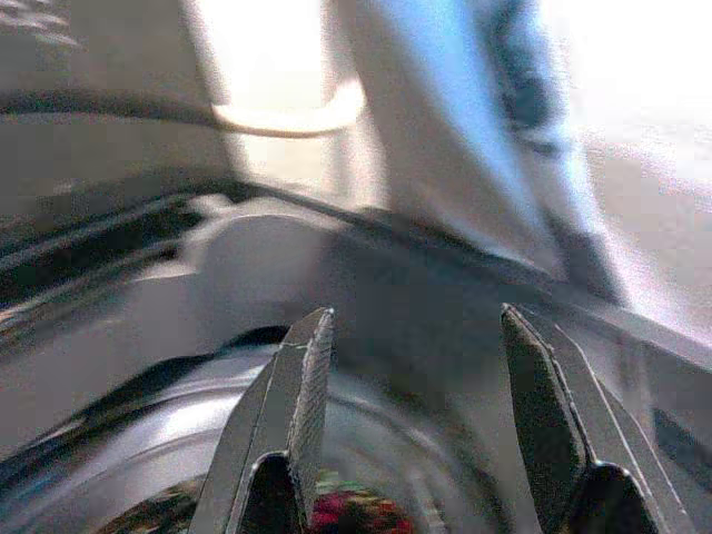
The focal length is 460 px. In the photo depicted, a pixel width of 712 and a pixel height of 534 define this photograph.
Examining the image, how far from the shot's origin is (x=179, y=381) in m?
0.35

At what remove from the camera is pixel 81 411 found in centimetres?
28.7

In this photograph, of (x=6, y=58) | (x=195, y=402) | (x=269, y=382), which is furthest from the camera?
(x=195, y=402)

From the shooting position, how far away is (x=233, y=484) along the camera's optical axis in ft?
0.21

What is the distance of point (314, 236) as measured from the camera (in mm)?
288

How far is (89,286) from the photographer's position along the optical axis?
0.26 metres

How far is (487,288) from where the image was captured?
0.21 m

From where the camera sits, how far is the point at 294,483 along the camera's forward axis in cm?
7.1

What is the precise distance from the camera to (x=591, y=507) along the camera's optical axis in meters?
0.07

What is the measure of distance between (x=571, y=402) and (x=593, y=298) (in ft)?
0.46

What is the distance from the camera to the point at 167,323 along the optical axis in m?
0.29

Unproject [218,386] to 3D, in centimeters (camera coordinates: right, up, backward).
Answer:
(-11.3, -9.6, -35.8)

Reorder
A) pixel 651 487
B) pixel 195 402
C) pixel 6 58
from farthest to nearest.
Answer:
1. pixel 195 402
2. pixel 6 58
3. pixel 651 487

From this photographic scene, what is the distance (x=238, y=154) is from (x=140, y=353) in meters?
0.15

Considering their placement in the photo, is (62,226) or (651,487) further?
(62,226)

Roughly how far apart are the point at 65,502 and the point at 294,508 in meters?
0.36

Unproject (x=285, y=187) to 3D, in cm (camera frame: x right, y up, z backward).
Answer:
(-5.3, 5.5, -31.9)

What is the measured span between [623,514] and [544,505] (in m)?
0.02

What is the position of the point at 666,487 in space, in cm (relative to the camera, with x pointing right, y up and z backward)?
(4.2, -3.1, -6.2)

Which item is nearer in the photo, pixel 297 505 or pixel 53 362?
pixel 297 505

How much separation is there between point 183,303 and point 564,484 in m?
0.27

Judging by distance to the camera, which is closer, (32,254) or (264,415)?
(264,415)

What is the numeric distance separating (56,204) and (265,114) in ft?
0.50
